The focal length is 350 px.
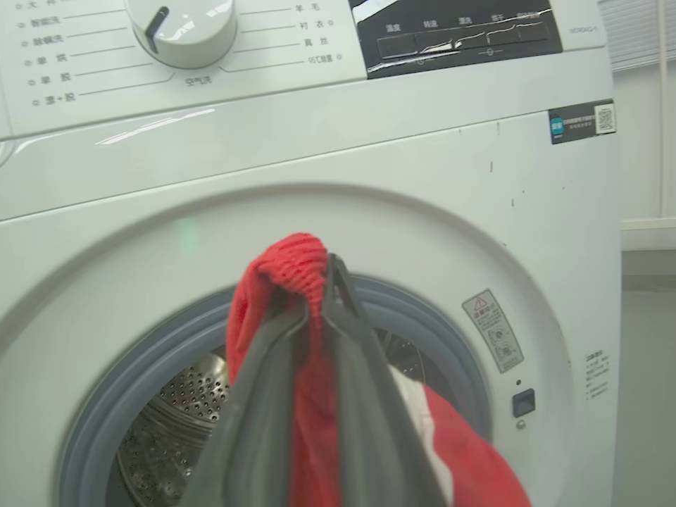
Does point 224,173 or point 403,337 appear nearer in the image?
point 224,173

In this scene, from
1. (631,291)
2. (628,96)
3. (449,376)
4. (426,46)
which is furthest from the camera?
(628,96)

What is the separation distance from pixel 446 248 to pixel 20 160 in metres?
0.268

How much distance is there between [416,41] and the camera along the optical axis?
216 millimetres

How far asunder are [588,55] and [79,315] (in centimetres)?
38.7

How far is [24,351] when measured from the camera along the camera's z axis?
19.8 cm

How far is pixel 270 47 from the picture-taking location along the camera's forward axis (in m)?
0.195

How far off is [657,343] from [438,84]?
128.5 centimetres

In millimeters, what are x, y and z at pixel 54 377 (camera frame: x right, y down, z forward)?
(-177, 77, 207)

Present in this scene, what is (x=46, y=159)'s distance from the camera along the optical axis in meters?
0.172

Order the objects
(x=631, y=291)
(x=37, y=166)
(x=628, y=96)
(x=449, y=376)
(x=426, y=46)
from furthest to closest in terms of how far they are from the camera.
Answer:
(x=628, y=96) > (x=631, y=291) > (x=449, y=376) > (x=426, y=46) > (x=37, y=166)

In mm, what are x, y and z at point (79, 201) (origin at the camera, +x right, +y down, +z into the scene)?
(-140, -28, 179)

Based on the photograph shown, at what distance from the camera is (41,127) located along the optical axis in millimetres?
170

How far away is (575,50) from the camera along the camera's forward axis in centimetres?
24.7

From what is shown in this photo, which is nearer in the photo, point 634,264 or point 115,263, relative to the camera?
point 115,263

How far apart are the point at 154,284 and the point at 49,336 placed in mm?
69

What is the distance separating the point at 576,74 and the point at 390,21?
14.5cm

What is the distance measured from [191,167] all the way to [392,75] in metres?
0.134

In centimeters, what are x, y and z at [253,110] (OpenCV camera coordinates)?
(-4.9, -8.2, 19.6)

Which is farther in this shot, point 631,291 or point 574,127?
point 631,291

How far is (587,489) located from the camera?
0.347 meters

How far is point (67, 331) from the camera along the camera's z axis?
20.3 centimetres

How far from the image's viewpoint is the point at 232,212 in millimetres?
212
